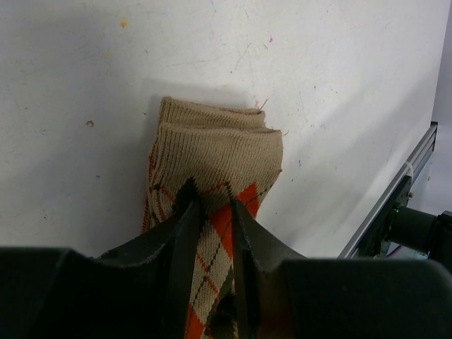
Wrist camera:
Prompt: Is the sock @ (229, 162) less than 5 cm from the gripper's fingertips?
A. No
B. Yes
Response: B

